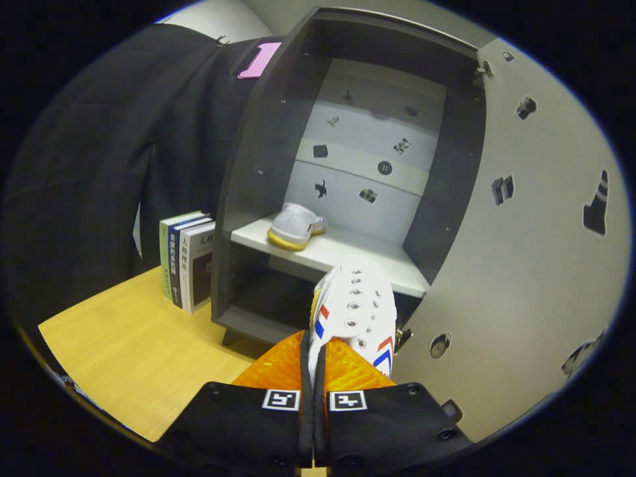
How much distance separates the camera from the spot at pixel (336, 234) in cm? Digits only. 48.7
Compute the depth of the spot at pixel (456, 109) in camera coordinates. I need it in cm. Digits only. 33.5
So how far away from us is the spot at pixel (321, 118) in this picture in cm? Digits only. 50.3
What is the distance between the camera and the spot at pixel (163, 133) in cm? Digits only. 60.5
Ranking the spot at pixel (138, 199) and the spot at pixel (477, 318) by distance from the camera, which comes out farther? spot at pixel (138, 199)
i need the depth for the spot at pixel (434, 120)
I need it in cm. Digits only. 45.3
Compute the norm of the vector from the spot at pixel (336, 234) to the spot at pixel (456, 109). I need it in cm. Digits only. 46.4
